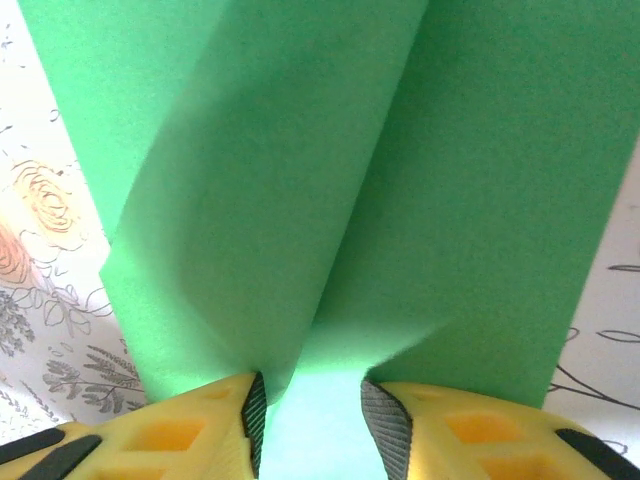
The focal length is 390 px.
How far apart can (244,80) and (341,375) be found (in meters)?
0.064

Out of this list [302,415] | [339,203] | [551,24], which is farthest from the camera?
[302,415]

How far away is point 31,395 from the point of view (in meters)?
0.174

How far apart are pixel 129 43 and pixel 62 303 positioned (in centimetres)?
9.3

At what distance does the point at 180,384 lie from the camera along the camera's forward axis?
0.353 ft

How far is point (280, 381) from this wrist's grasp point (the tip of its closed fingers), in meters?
0.012

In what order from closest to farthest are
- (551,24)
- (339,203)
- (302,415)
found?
(551,24) → (339,203) → (302,415)

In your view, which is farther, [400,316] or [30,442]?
[30,442]

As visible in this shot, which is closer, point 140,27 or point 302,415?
point 140,27

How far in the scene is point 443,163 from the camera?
6.0cm

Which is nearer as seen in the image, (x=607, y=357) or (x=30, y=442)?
(x=607, y=357)

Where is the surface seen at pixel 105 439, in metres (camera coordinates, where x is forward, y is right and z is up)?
(0.063, -0.035, -0.032)

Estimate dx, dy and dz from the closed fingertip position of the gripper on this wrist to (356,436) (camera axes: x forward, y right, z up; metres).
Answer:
(0.003, 0.007, -0.013)

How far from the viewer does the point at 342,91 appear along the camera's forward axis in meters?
0.060

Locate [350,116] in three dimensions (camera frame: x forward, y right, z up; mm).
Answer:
(62, 4, 19)

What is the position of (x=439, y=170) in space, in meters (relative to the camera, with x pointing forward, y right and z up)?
(0.061, 0.018, 0.011)

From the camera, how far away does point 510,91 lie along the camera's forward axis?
0.053 meters

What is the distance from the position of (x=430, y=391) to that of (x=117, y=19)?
9.0 centimetres

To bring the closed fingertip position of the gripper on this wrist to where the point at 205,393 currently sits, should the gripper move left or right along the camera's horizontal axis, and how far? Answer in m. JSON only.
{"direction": "left", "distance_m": 0.025}

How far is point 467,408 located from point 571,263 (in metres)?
0.032

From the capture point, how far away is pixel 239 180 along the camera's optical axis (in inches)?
2.89

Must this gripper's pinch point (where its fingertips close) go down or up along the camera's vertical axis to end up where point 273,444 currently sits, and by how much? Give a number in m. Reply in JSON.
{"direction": "down", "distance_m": 0.022}

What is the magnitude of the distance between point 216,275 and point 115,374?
0.257 ft

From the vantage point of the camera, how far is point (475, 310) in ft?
0.227

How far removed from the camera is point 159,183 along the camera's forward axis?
80 mm

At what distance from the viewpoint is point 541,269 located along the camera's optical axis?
62mm
